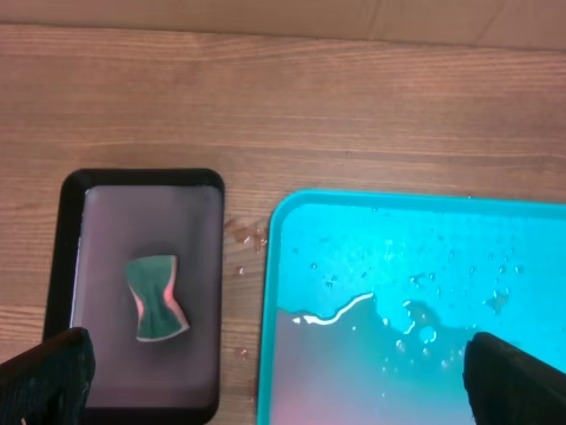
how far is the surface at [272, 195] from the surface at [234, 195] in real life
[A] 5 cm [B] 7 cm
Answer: [A] 5 cm
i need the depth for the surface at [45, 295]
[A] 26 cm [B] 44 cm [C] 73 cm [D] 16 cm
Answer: [B] 44 cm
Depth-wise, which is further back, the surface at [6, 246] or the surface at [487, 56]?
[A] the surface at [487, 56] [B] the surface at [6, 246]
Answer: [A] the surface at [487, 56]
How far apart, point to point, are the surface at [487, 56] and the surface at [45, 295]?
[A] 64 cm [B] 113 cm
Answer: [A] 64 cm
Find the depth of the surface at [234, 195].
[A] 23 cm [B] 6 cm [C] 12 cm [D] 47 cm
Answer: [D] 47 cm
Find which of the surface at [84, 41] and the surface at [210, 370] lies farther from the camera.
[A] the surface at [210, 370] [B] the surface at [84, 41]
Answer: [B] the surface at [84, 41]
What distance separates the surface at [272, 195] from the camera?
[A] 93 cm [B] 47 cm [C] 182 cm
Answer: [B] 47 cm
